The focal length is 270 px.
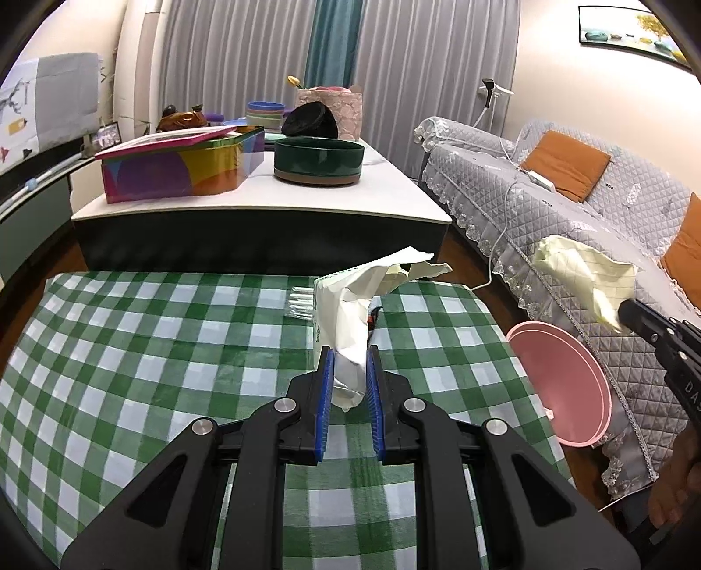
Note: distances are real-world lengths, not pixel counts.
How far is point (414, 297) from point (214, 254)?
0.897 ft

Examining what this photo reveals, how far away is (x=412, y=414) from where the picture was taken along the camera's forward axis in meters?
0.07

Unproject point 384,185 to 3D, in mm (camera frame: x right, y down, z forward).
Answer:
(55, -164, 420)

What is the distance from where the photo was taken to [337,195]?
0.35 metres

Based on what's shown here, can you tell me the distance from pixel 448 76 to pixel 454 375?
233.4 cm

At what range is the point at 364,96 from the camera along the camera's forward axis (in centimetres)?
169.2

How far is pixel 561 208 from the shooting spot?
670mm

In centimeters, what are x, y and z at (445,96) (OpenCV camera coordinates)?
(77.6, -154.8, 170.6)

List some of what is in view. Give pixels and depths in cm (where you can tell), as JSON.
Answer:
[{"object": "crumpled white paper wrapper", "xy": [346, 315], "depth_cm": 12.5}, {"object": "yellow paper", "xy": [583, 276]}, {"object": "green checked table", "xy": [154, 333], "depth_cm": 24.1}]

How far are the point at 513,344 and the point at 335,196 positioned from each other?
1.238 feet

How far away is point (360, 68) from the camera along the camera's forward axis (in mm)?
1541

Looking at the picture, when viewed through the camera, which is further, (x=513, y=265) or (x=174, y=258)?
(x=513, y=265)

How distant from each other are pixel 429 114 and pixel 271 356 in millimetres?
2247

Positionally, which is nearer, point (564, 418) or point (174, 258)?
point (174, 258)

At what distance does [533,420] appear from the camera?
21.1 cm

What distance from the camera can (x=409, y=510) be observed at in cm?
14.8

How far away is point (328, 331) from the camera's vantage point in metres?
0.13

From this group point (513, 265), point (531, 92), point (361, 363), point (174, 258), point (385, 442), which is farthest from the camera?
point (531, 92)
